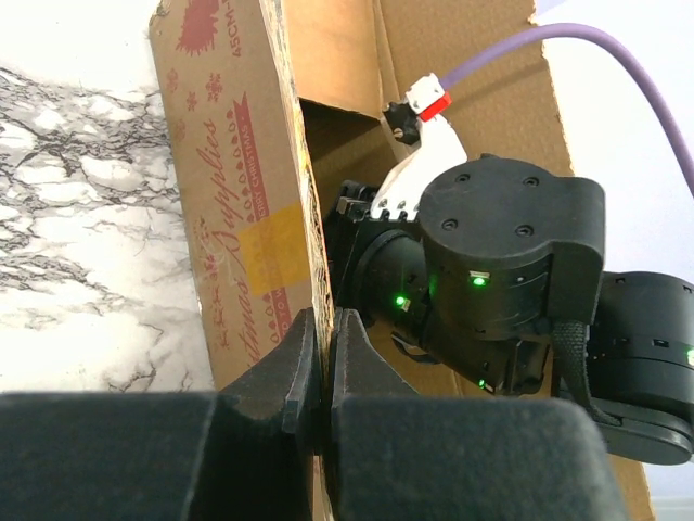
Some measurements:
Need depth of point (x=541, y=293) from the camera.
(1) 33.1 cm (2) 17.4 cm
2
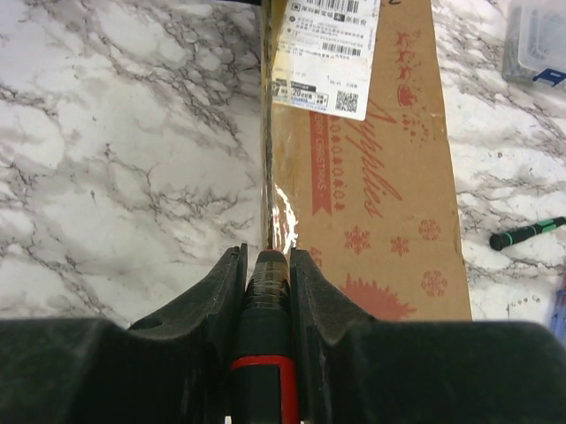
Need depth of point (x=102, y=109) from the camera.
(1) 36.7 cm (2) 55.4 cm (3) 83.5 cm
1
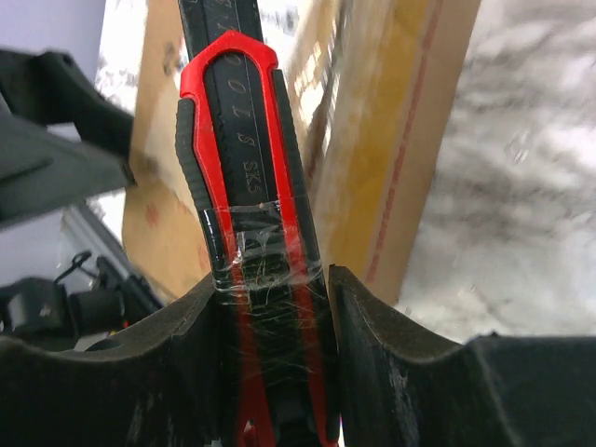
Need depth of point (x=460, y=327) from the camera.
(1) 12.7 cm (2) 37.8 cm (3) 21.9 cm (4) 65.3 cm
3
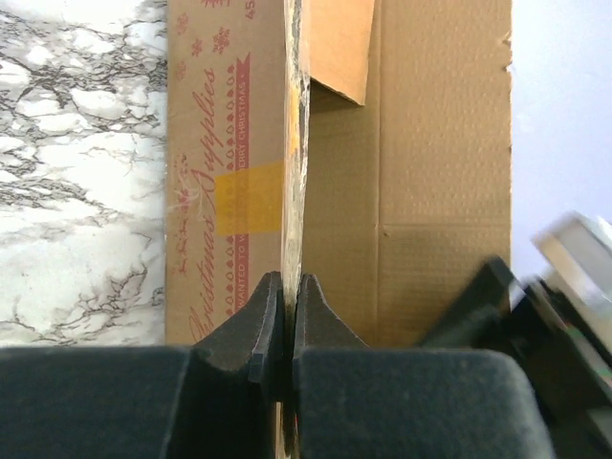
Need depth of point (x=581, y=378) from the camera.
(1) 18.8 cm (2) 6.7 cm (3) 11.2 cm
1
